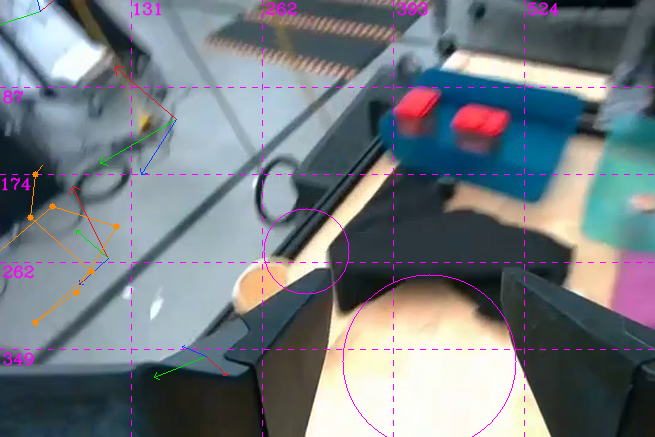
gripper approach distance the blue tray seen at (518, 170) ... 0.402 metres.
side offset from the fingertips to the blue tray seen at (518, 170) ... Right by 0.171 metres.
